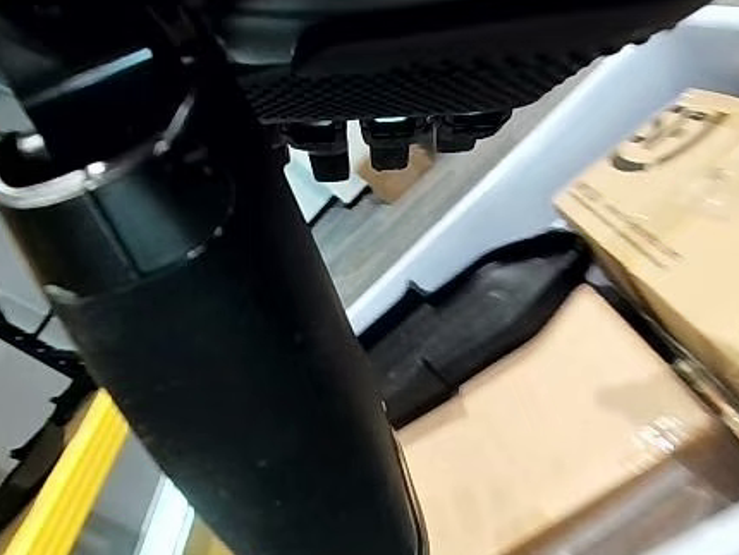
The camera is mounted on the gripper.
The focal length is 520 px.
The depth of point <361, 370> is 7.6cm.
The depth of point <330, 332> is 6.8cm.
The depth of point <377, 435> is 7.8cm.
